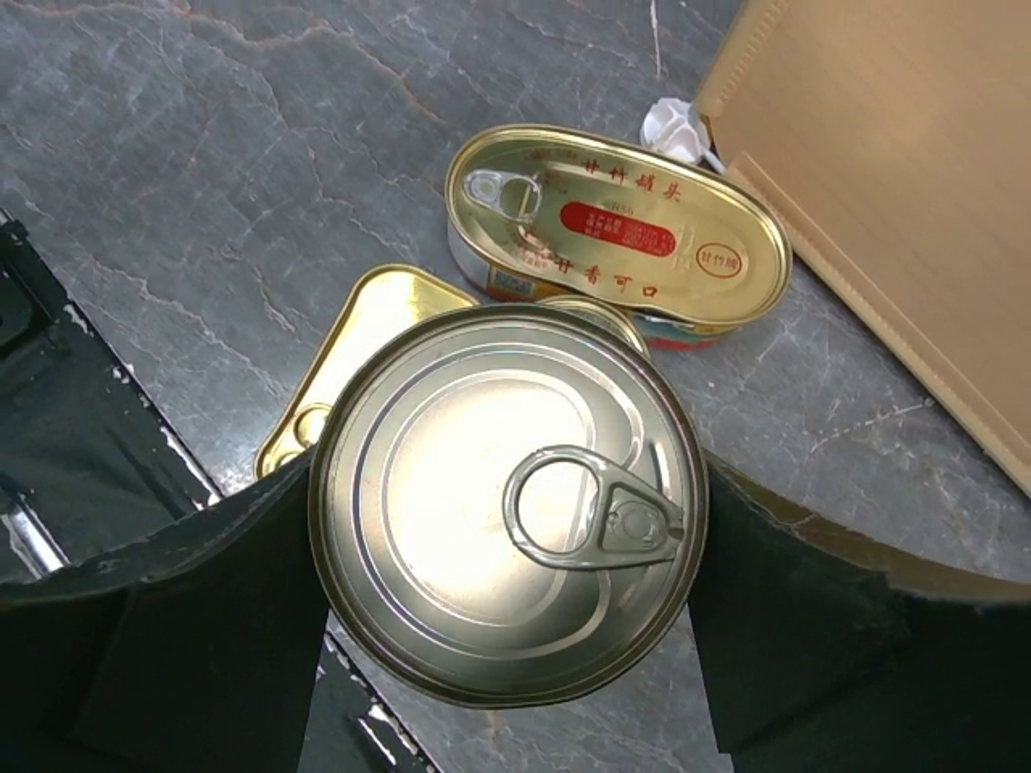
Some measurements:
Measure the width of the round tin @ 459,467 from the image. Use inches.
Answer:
Looks like 2.9 inches.
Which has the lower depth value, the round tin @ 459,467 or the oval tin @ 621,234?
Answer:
That's the round tin.
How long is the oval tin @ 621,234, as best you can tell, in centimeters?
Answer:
Somewhere around 14.5 centimeters.
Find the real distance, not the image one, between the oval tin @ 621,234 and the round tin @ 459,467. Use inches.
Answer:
Approximately 6.9 inches.
